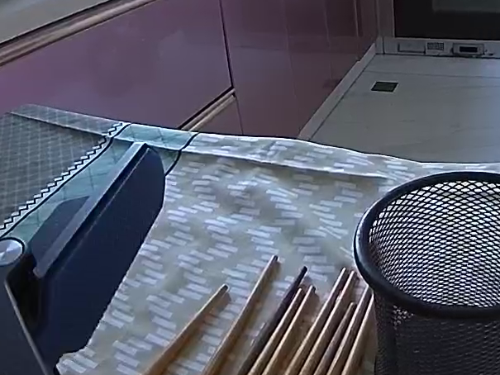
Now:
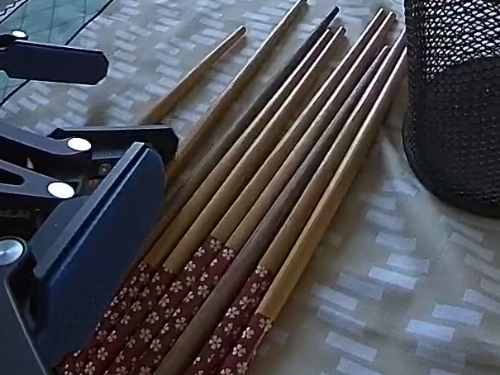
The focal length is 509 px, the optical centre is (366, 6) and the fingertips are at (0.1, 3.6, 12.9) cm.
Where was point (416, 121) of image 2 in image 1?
[386, 370]
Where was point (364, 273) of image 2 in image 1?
out of view
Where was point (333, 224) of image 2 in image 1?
out of view
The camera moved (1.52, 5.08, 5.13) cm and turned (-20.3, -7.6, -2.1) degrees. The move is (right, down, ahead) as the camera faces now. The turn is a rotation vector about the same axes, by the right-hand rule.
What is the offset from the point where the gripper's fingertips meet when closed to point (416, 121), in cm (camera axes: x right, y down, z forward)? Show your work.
In image 1: (386, 370)
Lens distortion: too large to triangulate
Depth by eye ~ 17.4 cm
Right of the camera = (x - centre x) * depth / focal length = (416 - 366) * 17.4 / 509 = 1.7 cm
Down from the camera = (y - centre y) * depth / focal length = (121 - 6) * 17.4 / 509 = 3.9 cm
From the fingertips = (right, down, depth) - fingertips = (1.7, 3.9, 17.4) - (0.1, 3.6, 12.9) = (1.6, 0.3, 4.5) cm
Between the fingers? no
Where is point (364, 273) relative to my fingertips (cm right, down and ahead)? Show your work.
In image 1: out of view, so can't triangulate
Depth by eye ~ 15.2 cm
Right of the camera ~ -0.1 cm
Down from the camera ~ 8.9 cm
From the fingertips = (right, down, depth) - fingertips = (-0.1, 8.9, 15.2) - (0.1, 3.6, 12.9) = (-0.2, 5.3, 2.3) cm
Between the fingers? no
